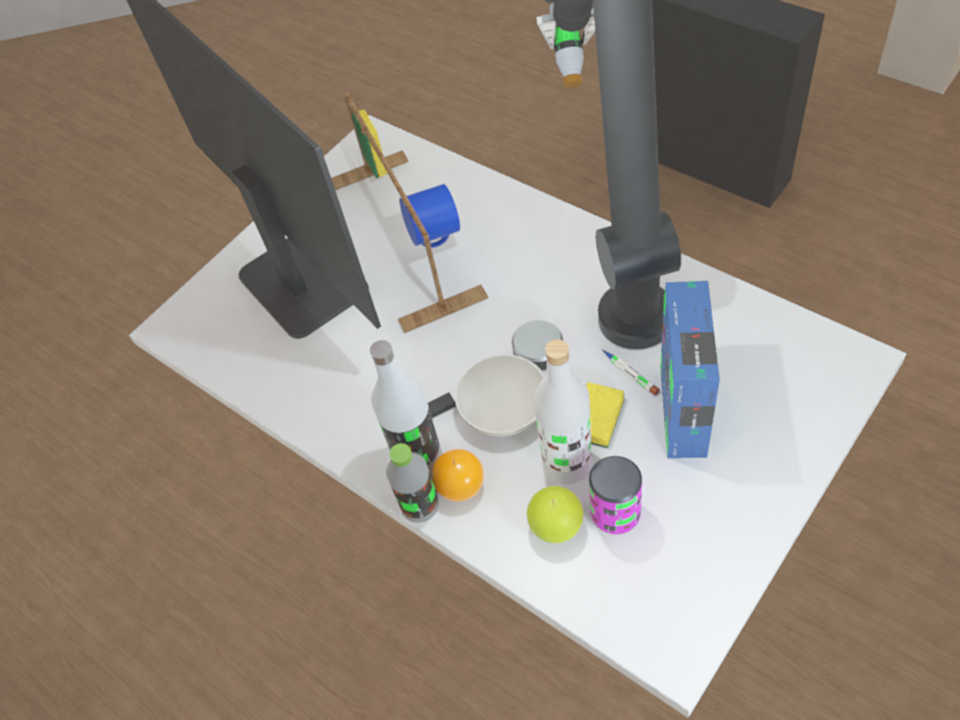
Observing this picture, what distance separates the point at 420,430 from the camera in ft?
4.466

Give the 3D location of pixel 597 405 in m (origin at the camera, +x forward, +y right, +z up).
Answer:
(1.476, 0.183, -0.071)

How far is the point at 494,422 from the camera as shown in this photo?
1.508 m

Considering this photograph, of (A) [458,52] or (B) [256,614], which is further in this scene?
(A) [458,52]

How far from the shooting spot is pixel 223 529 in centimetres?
252.2

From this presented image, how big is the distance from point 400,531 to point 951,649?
1.324m

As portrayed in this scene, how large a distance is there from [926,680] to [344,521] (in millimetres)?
1431

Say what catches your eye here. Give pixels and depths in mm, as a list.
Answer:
- box [688, 369]: 1271 mm
- can [535, 341]: 1551 mm

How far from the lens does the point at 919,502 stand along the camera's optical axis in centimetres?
233.6

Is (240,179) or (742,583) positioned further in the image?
(240,179)

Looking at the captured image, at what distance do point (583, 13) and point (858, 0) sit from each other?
2.579 meters

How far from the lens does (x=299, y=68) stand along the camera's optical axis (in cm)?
362.0

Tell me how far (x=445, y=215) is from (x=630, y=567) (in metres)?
0.645

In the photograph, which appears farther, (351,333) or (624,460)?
(351,333)

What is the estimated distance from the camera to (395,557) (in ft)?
7.930

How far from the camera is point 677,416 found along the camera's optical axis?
1339 millimetres

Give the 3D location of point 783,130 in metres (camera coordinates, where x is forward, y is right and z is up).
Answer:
(2.679, 0.859, 0.649)

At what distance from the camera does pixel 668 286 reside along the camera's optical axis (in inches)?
53.35
